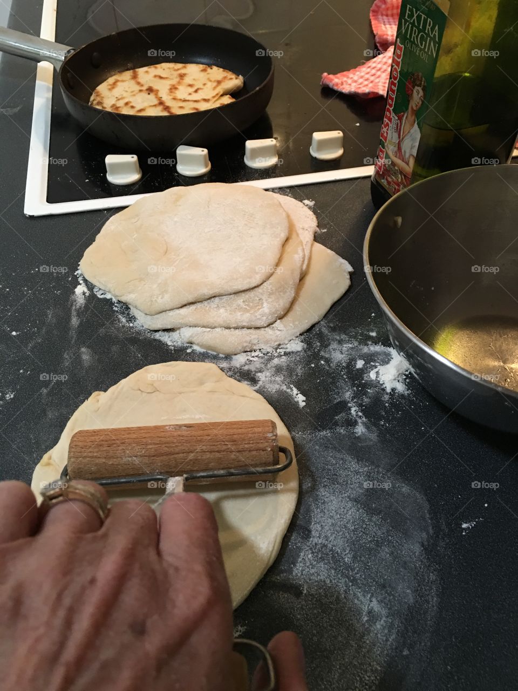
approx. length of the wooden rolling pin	4.8 inches
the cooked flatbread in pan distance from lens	26.8 inches
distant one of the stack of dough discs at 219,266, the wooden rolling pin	the stack of dough discs
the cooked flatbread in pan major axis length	5.7 inches
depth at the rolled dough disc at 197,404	18.3 inches
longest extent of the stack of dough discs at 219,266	7.9 inches
